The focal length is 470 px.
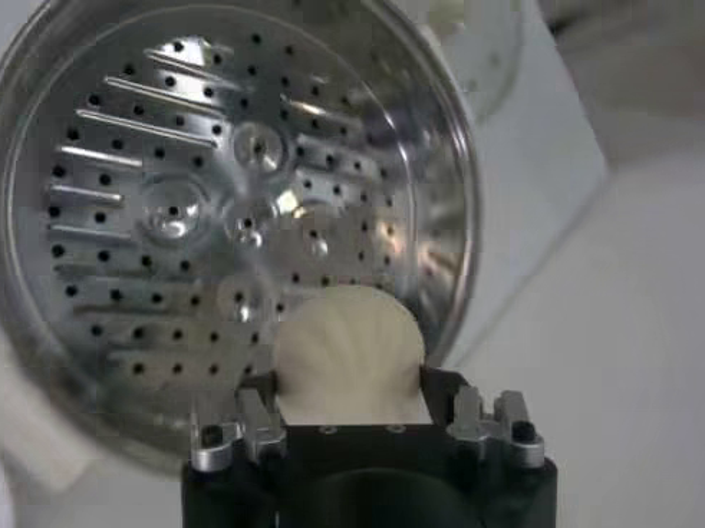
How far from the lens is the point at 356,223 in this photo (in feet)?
1.176

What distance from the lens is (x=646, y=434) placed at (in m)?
0.452

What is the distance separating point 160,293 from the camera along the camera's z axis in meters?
0.299

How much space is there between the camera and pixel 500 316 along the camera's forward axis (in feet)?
2.194

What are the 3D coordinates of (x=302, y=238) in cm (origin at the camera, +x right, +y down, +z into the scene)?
(-3.7, -1.8, 34.2)

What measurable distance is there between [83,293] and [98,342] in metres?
0.031

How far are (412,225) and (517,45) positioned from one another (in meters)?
0.449

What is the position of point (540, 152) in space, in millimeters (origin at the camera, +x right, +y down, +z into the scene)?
(272, -161, 701)

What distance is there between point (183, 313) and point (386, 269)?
0.152 meters

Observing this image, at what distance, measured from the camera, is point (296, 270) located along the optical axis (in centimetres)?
34.1

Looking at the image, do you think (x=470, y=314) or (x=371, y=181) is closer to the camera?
(x=371, y=181)

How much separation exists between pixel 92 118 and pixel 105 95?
0.64 inches

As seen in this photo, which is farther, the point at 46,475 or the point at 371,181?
the point at 371,181

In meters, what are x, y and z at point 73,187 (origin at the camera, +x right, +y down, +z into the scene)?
(-0.165, -0.045, 0.272)

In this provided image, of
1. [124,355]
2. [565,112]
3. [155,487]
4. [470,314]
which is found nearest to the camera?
[124,355]

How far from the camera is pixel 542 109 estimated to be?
700 millimetres

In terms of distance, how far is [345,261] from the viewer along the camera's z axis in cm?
35.5

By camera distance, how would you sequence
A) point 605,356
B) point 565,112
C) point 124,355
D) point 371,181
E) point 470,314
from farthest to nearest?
point 565,112, point 470,314, point 605,356, point 371,181, point 124,355

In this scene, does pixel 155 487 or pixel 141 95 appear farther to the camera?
pixel 155 487

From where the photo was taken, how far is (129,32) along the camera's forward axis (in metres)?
0.278

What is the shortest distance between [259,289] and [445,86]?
0.186 meters

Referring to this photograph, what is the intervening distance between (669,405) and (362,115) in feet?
1.311

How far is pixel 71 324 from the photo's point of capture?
0.268 metres
